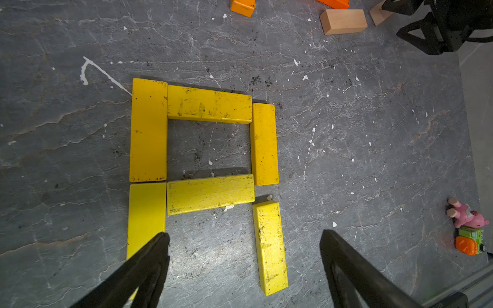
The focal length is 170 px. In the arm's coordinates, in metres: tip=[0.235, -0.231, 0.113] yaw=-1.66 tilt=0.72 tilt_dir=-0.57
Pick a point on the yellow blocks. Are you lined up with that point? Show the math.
Yellow blocks: pixel (209, 104)
Where the gripper would land if lowered vertically: (211, 211)
Gap right in the image ≈ -0.008 m
Gap up in the image ≈ 0.106 m
Image right, in the arm's axes = (cos(yaw), sin(yaw)) = (cos(-1.66), sin(-1.66)) = (-0.089, -0.996)
Image up, in the arm's axes = (-sin(yaw), cos(yaw)) = (0.996, -0.089)
Move = gap right · image right + gap up · image up = -0.008 · (-0.089, -0.996) + 0.106 · (0.996, -0.089) = (0.106, -0.001) m
Goal = tip + move = (0.235, -0.231) + (0.106, -0.001) = (0.341, -0.232) m
Length of the move = √(0.106² + (-0.001)²) = 0.106 m
Lined up (within 0.02 m)? 0.106 ≥ 0.02, so no
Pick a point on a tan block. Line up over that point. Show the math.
Tan block: pixel (343, 21)
Where the gripper would land if lowered vertically: (211, 211)
Gap right in the image ≈ 0.197 m
Gap up in the image ≈ 0.262 m
Image right, in the arm's axes = (cos(yaw), sin(yaw)) = (cos(-1.66), sin(-1.66)) = (-0.089, -0.996)
Image up, in the arm's axes = (-sin(yaw), cos(yaw)) = (0.996, -0.089)
Move = gap right · image right + gap up · image up = 0.197 · (-0.089, -0.996) + 0.262 · (0.996, -0.089) = (0.243, -0.220) m
Goal = tip + move = (0.235, -0.231) + (0.243, -0.220) = (0.478, -0.451) m
Length of the move = √(0.243² + (-0.220)²) = 0.328 m
Lined up before moving (within 0.02 m)? 0.328 ≥ 0.02, so no
